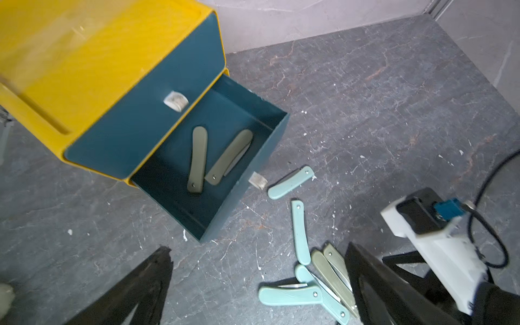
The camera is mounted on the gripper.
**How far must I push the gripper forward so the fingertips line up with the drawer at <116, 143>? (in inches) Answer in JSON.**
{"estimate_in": 3.7}

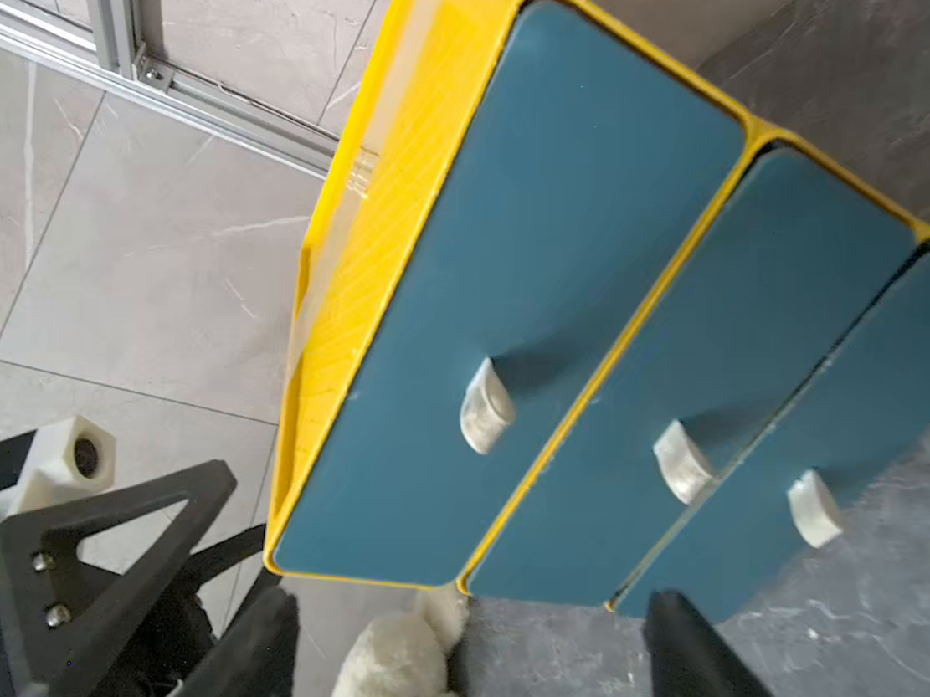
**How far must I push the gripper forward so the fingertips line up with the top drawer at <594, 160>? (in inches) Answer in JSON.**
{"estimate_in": 2.7}

